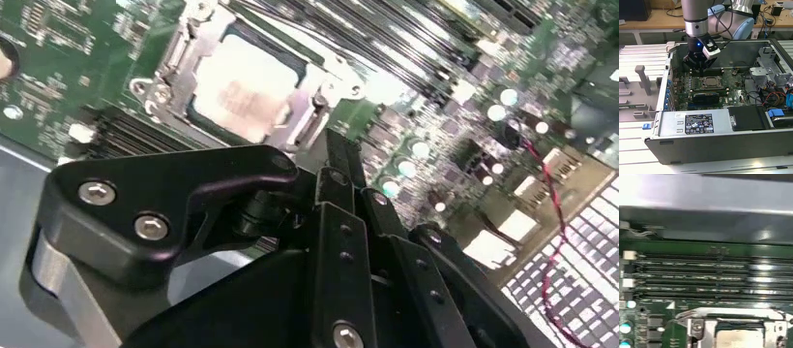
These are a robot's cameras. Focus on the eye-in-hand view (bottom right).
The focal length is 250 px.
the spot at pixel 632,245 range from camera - 195 mm.
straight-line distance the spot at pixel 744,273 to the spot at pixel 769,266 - 21 mm.
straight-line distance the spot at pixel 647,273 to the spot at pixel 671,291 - 24 mm.
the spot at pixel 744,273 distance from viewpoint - 207 mm.
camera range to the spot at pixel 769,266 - 210 mm.
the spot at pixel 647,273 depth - 194 mm.
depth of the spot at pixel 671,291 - 198 mm.
